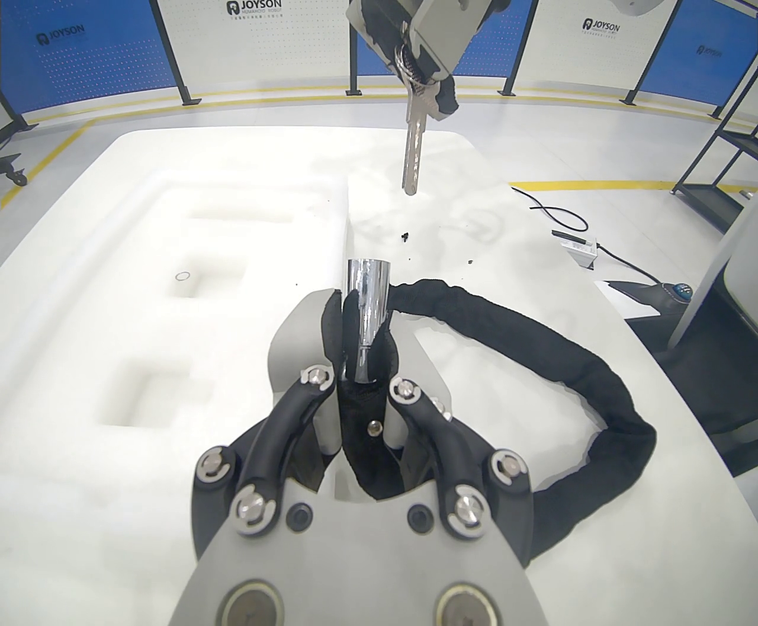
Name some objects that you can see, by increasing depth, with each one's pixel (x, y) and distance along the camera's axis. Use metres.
white power adapter: [584, 251], 1.164 m
white partition panel: [214, 42], 2.125 m
blue partition panel: [492, 51], 2.500 m

